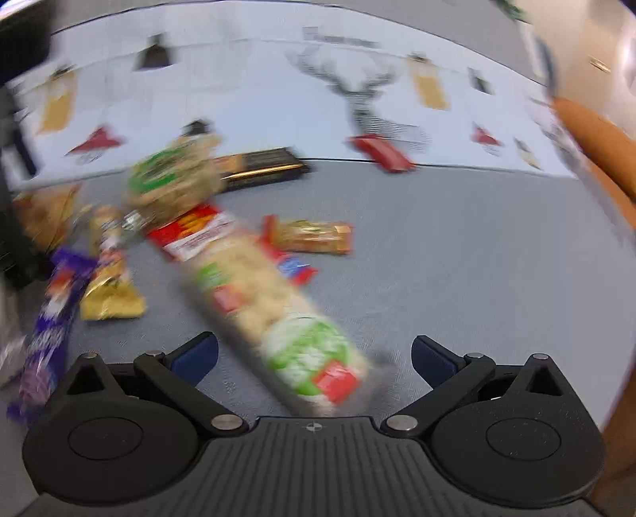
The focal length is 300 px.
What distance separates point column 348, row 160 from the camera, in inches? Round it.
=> 13in
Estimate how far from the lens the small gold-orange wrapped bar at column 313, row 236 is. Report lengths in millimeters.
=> 211mm
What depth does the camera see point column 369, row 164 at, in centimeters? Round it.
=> 33cm
